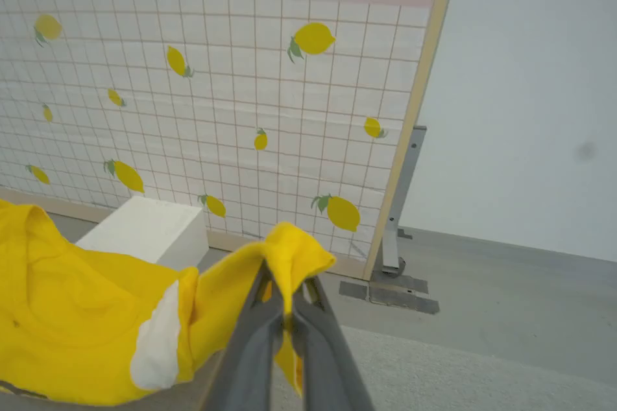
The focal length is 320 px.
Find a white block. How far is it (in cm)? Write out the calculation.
Position in the image: (152, 231)
Edge pixels: (104, 219), (207, 243)
Size in the image = √((207 - 104)² + (243 - 219)²) = 106 px
Actual size ≈ 27.3 cm
Distance = focal length × actual size / size in the image = 320 × 27.3 / 106 = 82.4 cm
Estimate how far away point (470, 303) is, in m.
0.806
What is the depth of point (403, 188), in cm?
85.0
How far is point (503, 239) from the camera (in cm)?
87.9
